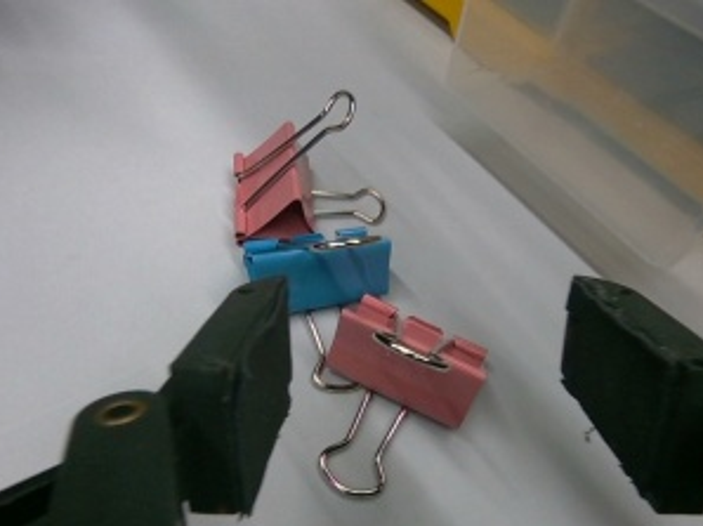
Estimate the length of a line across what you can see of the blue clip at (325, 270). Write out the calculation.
True size ~ 4.1 cm
Opposite edges: (250, 279), (389, 263)
Apparent size = sqrt((389 - 250)**2 + (279 - 263)**2) = 140 px
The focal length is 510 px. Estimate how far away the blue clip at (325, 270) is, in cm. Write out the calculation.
Distance = focal length * true size / apparent size = 510 * 4.1 / 140 = 14.9 cm
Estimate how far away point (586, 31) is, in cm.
15.0
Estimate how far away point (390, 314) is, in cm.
13.8
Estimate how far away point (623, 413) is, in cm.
8.1
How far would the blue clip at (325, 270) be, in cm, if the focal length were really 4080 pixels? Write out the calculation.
Distance = focal length * true size / apparent size = 4080 * 4.1 / 140 = 119.5 cm
